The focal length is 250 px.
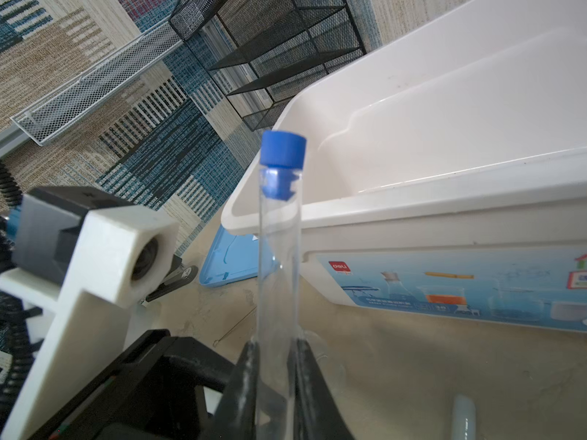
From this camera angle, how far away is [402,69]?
0.28 metres

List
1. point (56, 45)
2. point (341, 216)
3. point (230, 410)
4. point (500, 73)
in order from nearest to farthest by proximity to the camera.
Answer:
point (230, 410) < point (341, 216) < point (500, 73) < point (56, 45)

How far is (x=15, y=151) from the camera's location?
1.490 ft

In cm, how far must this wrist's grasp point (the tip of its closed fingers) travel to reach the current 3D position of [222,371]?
4.1

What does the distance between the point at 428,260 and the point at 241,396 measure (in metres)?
0.15

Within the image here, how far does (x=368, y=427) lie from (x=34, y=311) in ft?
0.81

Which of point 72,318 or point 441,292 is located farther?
point 441,292

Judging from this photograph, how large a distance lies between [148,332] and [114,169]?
572 millimetres

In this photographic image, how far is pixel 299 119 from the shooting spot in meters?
0.33

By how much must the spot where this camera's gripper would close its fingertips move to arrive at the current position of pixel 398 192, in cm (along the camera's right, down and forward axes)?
(6.0, -6.2, 3.4)

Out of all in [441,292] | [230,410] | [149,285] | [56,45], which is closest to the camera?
[230,410]

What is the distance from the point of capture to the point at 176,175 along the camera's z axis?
0.67m

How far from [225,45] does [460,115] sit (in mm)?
637

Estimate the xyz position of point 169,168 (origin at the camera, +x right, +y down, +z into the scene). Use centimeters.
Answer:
(-34.0, -13.2, 65.5)

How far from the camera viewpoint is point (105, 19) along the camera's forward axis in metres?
0.53

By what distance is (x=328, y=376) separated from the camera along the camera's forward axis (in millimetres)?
252

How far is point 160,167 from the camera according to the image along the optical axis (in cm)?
64.0

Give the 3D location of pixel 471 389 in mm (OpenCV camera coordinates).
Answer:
(136, 122, 202)

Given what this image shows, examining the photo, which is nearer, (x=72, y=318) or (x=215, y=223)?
(x=72, y=318)

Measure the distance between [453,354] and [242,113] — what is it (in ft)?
2.47

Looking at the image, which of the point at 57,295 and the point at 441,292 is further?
the point at 441,292

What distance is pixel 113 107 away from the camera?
557 millimetres

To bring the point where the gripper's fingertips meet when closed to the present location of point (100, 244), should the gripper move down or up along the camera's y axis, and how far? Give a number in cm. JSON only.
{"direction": "up", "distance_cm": 4.2}

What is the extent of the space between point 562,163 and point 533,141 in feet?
0.82

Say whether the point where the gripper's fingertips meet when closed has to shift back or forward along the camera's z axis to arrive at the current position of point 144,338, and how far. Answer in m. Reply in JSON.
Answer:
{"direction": "forward", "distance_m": 0.048}

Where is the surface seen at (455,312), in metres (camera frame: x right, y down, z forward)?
(0.133, 0.072, 0.216)

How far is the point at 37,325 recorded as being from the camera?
0.09 meters
